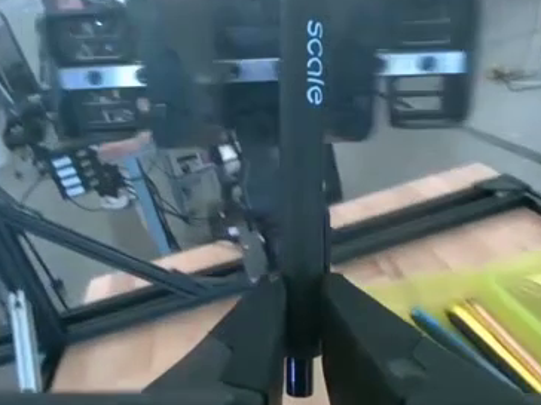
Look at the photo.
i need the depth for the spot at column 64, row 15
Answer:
About 199 millimeters.
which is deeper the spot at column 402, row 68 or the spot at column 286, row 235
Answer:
The spot at column 402, row 68.
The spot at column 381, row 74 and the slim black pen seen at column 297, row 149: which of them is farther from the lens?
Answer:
The spot at column 381, row 74.
